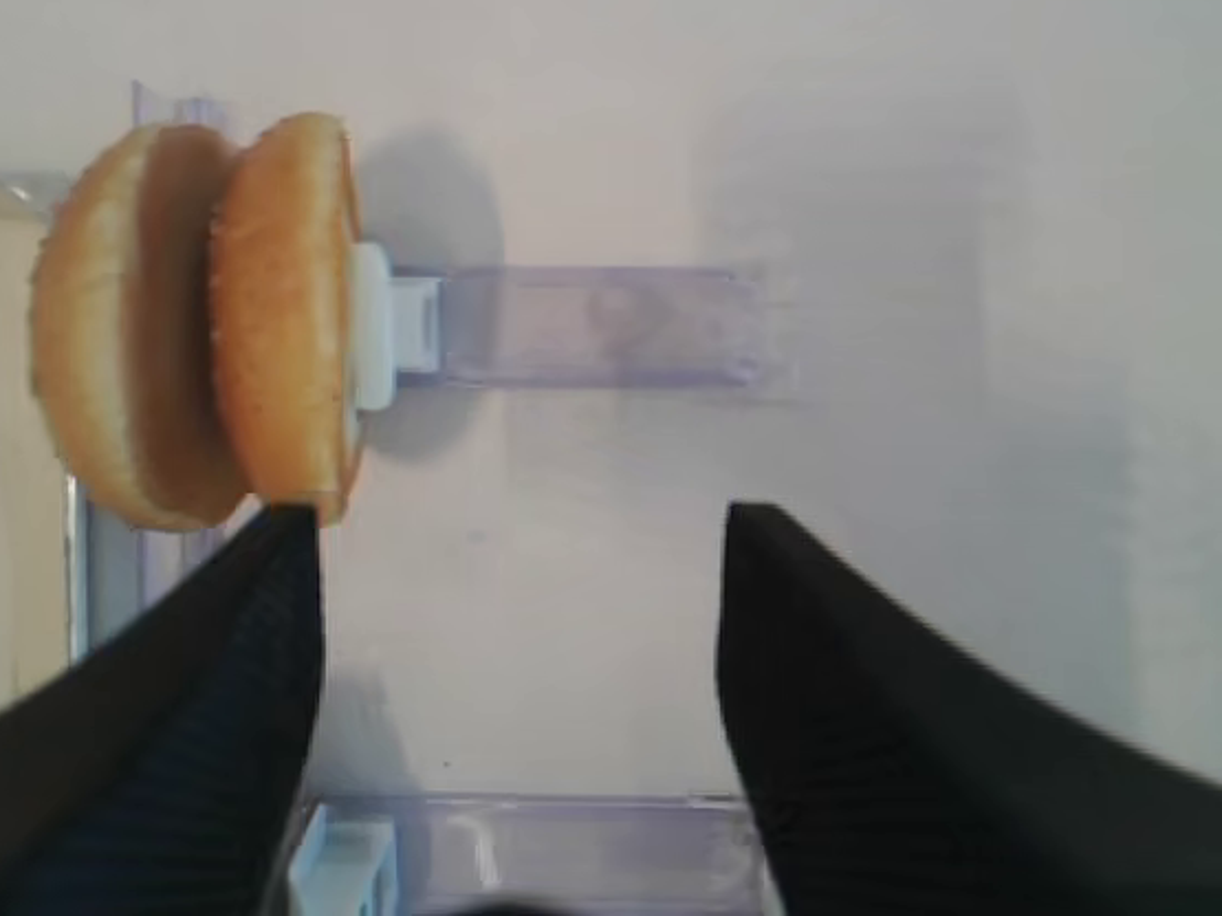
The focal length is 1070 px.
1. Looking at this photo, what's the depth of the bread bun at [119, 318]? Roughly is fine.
approx. 20 centimeters
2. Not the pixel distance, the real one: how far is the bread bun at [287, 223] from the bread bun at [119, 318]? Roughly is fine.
approx. 4 centimeters
